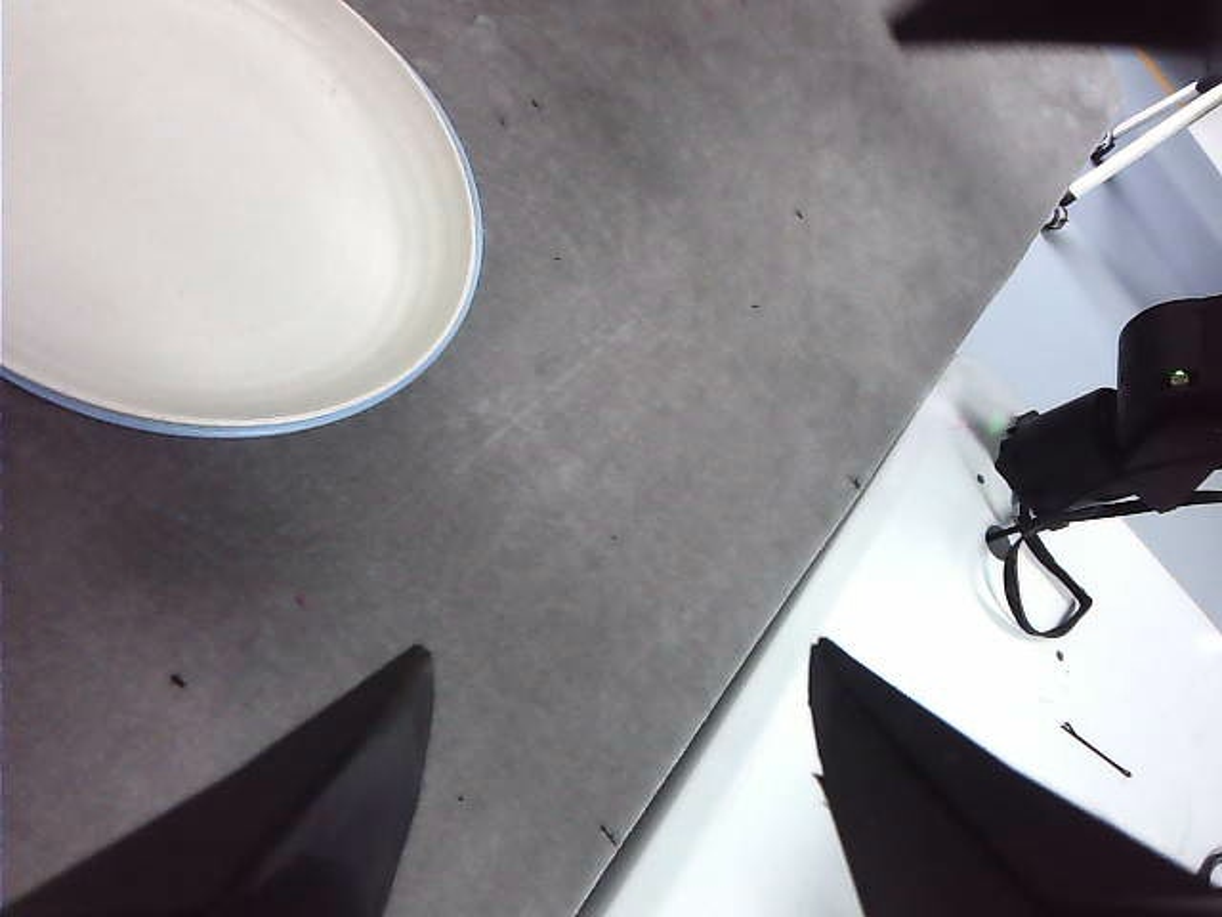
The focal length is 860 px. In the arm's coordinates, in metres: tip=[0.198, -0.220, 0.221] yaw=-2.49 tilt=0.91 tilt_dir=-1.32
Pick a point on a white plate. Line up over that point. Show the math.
White plate: pixel (243, 205)
Going straight down, the gripper lands at: (357, 794)
Offset right in the picture ≈ -0.070 m
Offset up in the picture ≈ 0.198 m
Picture right, in the arm's axes = (cos(yaw), sin(yaw)) = (cos(-2.49), sin(-2.49)) = (-0.795, -0.606)
Picture up, in the arm's axes = (-sin(yaw), cos(yaw)) = (0.606, -0.795)
Move = offset right · picture right + offset up · picture up = -0.070 · (-0.795, -0.606) + 0.198 · (0.606, -0.795) = (0.176, -0.115) m
Target = tip + move = (0.198, -0.220) + (0.176, -0.115) = (0.374, -0.335) m
Distance to move = √(0.176² + (-0.115)²) = 0.210 m
Lined up before moving (within 0.02 m)? 0.210 ≥ 0.02, so no
